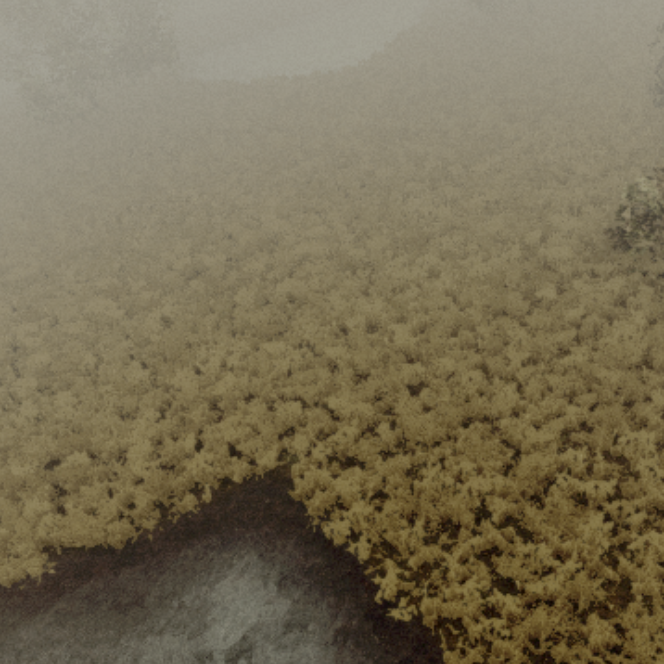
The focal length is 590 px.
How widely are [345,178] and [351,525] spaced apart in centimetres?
1625

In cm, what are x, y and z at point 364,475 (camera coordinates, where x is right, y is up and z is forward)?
(62, -268, 1071)

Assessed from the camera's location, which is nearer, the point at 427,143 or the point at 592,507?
the point at 592,507

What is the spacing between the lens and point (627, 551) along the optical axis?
27.8 ft

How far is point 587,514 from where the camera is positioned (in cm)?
885

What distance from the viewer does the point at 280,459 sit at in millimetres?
12002

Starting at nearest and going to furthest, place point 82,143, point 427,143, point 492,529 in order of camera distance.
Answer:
point 492,529 < point 427,143 < point 82,143

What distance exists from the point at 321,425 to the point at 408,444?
1.93 m

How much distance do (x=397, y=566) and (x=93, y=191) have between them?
25722mm

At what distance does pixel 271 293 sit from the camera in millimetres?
17487

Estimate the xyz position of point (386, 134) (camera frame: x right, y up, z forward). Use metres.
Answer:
(2.52, 8.49, 27.08)

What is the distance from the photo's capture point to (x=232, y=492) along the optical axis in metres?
11.5

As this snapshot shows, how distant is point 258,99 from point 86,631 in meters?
32.5

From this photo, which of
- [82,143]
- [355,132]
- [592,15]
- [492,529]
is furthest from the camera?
[592,15]

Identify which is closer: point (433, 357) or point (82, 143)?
point (433, 357)

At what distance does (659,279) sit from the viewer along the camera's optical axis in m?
14.0

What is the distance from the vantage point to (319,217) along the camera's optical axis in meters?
21.9

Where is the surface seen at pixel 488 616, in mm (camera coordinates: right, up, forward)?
(2312, -4210, 8154)

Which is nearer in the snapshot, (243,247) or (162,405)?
(162,405)

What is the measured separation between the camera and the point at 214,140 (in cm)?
3175

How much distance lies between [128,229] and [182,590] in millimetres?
17197

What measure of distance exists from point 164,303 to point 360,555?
36.9 feet
